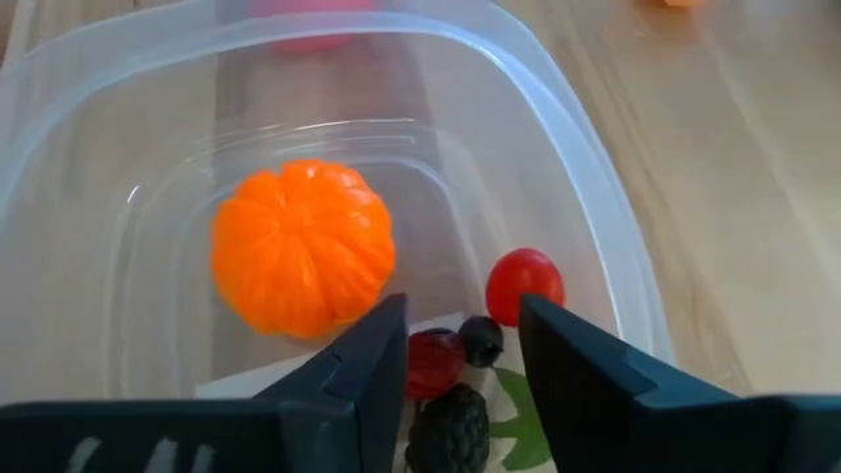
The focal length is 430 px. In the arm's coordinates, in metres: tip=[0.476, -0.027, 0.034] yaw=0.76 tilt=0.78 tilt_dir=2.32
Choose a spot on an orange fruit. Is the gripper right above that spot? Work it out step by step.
Orange fruit: pixel (302, 246)
Going straight down, the gripper lands at: (461, 332)
Offset right in the picture ≈ -0.044 m
Offset up in the picture ≈ 0.017 m
Picture right, in the arm's axes = (cos(yaw), sin(yaw)) = (cos(0.76), sin(0.76)) = (0.725, 0.689)
Picture up, in the arm's axes = (-sin(yaw), cos(yaw)) = (-0.689, 0.725)
Move = offset right * picture right + offset up * picture up = -0.044 * (0.725, 0.689) + 0.017 * (-0.689, 0.725) = (-0.044, -0.018) m
Target = tip + move = (0.476, -0.027) + (-0.044, -0.018) = (0.432, -0.045) m
Distance to move = sqrt((-0.044)^2 + (-0.018)^2) = 0.048 m
Lined up (within 0.02 m)? 0.048 >= 0.02, so no
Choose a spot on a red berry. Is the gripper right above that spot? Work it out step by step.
Red berry: pixel (427, 361)
Going straight down, the gripper lands at: (461, 332)
Offset right in the picture ≈ -0.010 m
Offset up in the picture ≈ -0.009 m
Picture right, in the arm's axes = (cos(yaw), sin(yaw)) = (cos(0.76), sin(0.76)) = (0.725, 0.689)
Picture up, in the arm's axes = (-sin(yaw), cos(yaw)) = (-0.689, 0.725)
Move = offset right * picture right + offset up * picture up = -0.010 * (0.725, 0.689) + (-0.009) * (-0.689, 0.725) = (-0.001, -0.013) m
Target = tip + move = (0.476, -0.027) + (-0.001, -0.013) = (0.475, -0.040) m
Distance to move = sqrt((-0.001)^2 + (-0.013)^2) = 0.013 m
Lined up (within 0.02 m)? 0.013 < 0.02, so yes
